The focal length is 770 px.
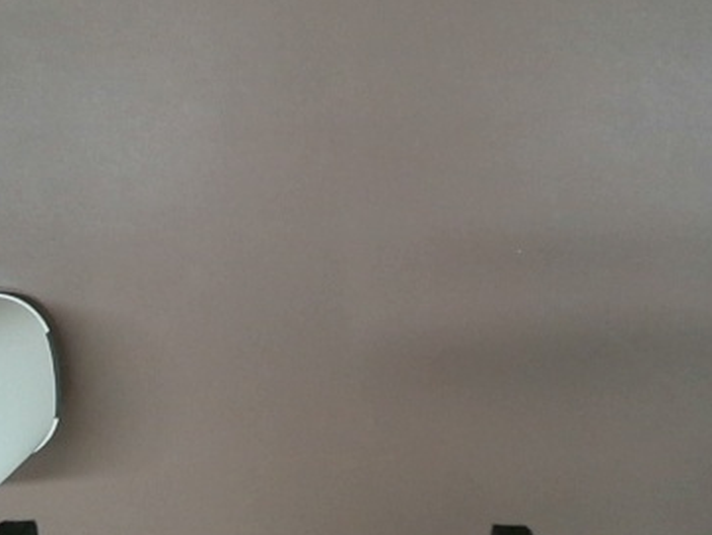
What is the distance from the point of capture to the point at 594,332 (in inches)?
24.88

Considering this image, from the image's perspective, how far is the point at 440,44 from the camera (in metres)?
0.597

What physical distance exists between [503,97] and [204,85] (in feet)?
0.765

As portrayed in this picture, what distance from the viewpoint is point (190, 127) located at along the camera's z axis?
591 millimetres

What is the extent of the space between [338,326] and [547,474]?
216 mm

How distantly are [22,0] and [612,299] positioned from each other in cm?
51.9

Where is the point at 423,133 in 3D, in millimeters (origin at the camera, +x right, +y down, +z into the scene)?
(52, -105, 604)

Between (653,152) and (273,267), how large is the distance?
315 mm

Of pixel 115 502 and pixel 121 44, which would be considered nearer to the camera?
pixel 121 44

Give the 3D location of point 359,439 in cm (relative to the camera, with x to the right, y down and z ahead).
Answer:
(0.3, 14.1, 62.8)

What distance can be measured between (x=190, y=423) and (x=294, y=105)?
0.882 feet

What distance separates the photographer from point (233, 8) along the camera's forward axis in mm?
583

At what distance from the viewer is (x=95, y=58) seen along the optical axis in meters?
0.579

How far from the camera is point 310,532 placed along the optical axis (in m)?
0.634

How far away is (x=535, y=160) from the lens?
0.613m

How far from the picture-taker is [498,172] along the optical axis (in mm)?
612

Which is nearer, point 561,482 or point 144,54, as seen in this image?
point 144,54

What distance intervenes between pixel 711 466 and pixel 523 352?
19.0 centimetres

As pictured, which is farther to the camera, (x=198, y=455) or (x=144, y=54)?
(x=198, y=455)

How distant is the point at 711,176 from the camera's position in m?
0.624

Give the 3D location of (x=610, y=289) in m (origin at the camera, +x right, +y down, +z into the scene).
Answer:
(0.204, 0.018, 0.629)
